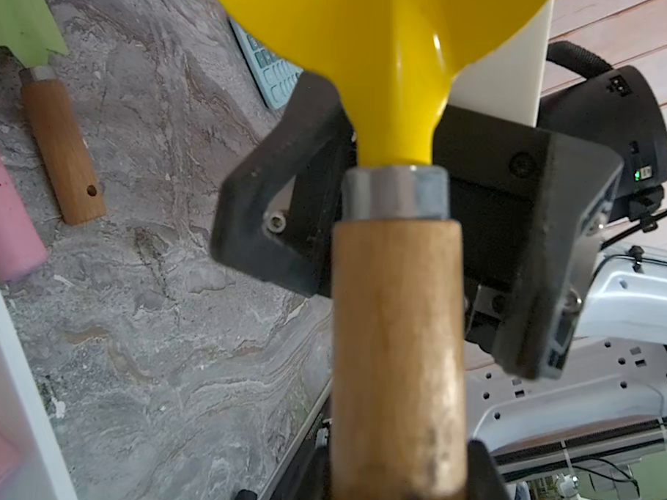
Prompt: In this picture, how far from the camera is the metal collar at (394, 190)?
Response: About 76 mm.

